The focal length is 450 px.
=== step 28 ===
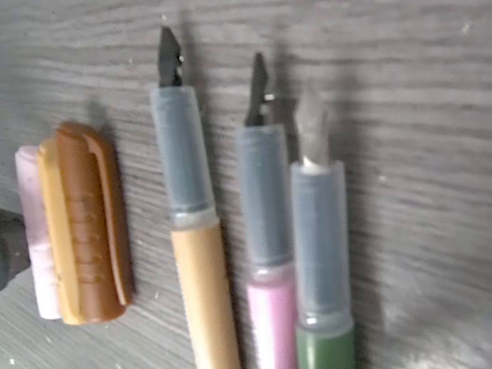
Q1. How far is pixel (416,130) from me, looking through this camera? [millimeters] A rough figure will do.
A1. Maybe 74 millimeters.

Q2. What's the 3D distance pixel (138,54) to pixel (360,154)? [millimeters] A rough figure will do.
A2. About 71 millimeters apart.

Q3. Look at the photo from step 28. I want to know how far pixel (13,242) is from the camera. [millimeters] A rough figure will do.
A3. Around 182 millimeters.

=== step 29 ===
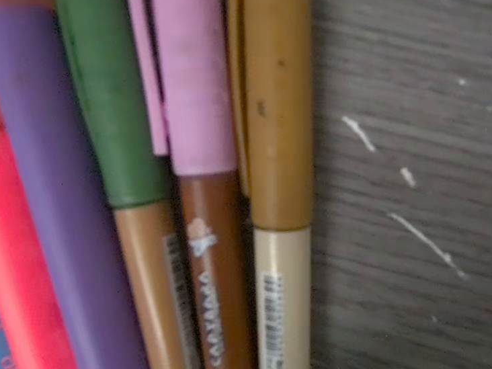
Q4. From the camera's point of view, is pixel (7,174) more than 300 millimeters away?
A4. No.

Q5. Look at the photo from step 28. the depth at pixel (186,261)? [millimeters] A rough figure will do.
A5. Roughly 112 millimeters.

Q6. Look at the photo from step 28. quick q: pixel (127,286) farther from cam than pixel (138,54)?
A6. Yes.

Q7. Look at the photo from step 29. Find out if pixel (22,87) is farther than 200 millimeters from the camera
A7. No.

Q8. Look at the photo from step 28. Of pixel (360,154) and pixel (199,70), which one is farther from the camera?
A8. Looks like pixel (199,70).

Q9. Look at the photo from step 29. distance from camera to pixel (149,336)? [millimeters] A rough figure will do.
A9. It's about 107 millimeters away.

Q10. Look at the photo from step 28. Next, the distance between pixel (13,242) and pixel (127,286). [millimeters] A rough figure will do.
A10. My estimate is 56 millimeters.

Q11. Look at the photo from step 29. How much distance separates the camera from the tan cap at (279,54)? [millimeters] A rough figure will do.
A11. Close to 87 millimeters.

